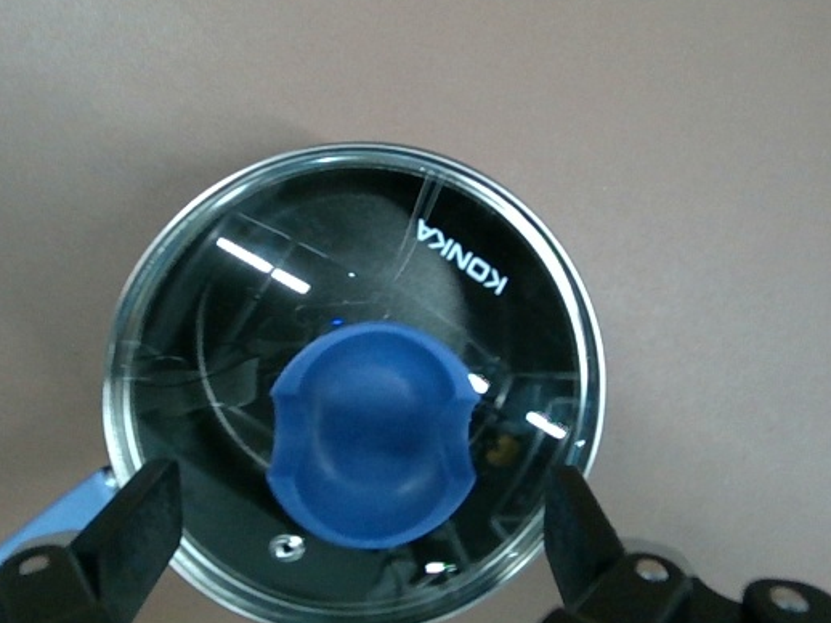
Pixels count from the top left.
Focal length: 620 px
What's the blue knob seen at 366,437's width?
5.2 cm or so.
